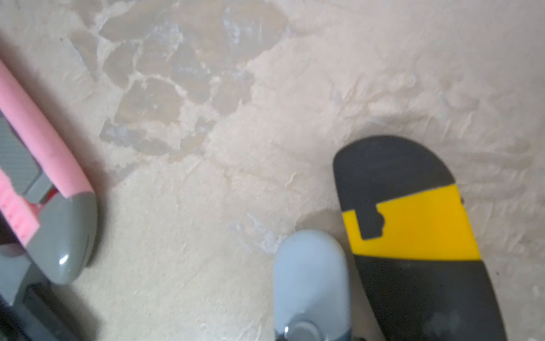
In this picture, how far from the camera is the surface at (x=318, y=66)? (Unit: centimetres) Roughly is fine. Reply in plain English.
Approximately 12 centimeters.
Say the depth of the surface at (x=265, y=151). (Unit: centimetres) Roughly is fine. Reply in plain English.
Its depth is about 12 centimeters.
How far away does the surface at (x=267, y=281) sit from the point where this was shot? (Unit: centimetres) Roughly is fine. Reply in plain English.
It's about 11 centimeters away.
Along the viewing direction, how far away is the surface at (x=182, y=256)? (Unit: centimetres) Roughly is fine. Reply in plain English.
The depth is 12 centimeters.
